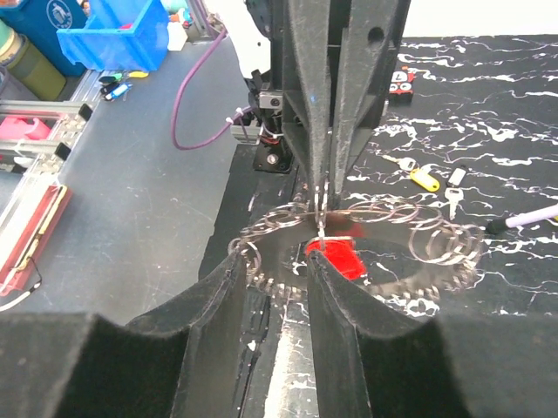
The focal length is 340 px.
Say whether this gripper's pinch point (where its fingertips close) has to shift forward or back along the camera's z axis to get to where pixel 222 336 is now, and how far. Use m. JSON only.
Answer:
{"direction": "back", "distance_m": 0.062}

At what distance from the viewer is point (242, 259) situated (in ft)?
0.432

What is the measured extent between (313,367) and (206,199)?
0.325 meters

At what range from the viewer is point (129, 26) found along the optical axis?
2.805ft

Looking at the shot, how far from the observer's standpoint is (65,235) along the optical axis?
0.632 m

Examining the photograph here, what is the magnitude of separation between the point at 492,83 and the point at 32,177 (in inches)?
36.33

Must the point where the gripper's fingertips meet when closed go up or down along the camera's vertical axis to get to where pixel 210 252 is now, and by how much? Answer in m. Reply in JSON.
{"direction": "down", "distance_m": 0.046}

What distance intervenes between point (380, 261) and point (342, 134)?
0.377 metres

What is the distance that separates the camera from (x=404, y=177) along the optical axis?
1.799ft

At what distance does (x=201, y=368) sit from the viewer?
65mm

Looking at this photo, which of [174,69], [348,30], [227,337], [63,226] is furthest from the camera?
[174,69]

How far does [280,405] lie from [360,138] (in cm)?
37.9

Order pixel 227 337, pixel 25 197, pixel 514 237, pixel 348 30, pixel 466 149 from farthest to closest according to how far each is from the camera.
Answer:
pixel 25 197 > pixel 466 149 > pixel 514 237 > pixel 348 30 > pixel 227 337

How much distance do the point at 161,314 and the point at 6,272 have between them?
0.691 meters

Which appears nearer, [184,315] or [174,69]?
[184,315]

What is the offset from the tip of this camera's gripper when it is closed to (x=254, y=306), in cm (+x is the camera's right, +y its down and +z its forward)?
(-3.6, 12.0, 35.8)

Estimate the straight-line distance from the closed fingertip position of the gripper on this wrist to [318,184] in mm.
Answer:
38

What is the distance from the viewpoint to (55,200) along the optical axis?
630mm

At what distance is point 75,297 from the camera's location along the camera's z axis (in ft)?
1.868

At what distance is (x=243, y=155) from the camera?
633mm

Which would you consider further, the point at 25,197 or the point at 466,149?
the point at 25,197

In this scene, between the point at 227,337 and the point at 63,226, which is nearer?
the point at 227,337

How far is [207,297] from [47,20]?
2.404 metres

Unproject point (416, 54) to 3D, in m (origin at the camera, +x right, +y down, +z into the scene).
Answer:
(0.267, -0.308, 0.660)

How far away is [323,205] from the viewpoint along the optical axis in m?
0.154

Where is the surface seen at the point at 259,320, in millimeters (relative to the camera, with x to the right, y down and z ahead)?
(-29, 158, 496)

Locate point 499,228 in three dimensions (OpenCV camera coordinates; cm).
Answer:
(30.5, 2.2, 46.9)
